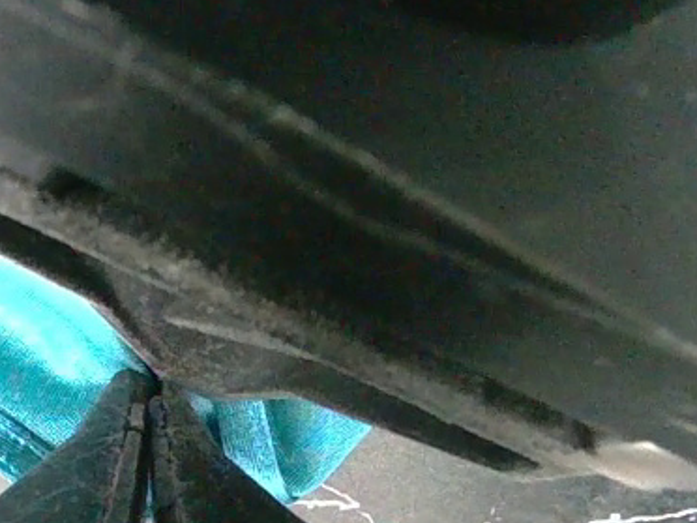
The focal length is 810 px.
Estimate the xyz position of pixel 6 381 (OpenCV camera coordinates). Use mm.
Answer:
(-58, 20, 129)

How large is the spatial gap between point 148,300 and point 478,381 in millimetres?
44

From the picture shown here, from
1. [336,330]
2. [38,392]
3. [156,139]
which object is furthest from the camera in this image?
[38,392]

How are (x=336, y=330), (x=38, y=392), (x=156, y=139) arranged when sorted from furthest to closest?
(x=38, y=392)
(x=336, y=330)
(x=156, y=139)

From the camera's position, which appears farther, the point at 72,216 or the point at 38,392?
the point at 38,392

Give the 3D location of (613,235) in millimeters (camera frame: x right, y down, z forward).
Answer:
(12, -1, 41)

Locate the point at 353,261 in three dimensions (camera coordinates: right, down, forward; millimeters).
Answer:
(0, 0, 39)

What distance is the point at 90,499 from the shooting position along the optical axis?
8.3cm

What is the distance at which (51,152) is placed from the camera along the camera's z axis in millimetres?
35

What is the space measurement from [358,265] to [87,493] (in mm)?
60

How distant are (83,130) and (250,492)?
6.5cm

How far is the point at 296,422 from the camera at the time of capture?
0.141 metres

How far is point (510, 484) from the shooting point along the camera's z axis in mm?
171

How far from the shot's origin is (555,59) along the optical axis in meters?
0.043

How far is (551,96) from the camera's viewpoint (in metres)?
0.042

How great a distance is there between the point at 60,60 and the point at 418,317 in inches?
0.87

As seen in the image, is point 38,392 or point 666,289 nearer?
point 666,289

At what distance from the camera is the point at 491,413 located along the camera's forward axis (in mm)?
65

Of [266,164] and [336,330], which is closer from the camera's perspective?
[266,164]

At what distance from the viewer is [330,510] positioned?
0.173 m

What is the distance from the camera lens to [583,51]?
45 mm
